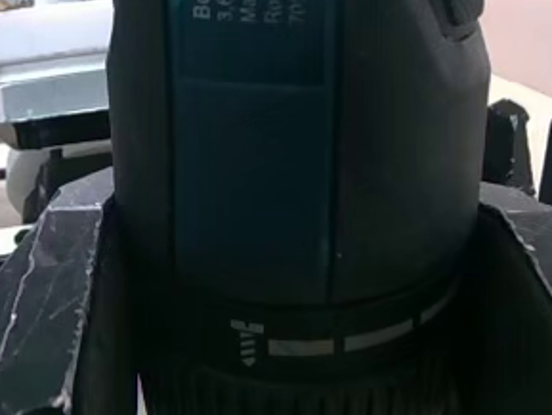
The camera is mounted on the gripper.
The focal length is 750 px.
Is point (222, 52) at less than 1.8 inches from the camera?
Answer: no
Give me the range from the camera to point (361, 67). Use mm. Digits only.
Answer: 63
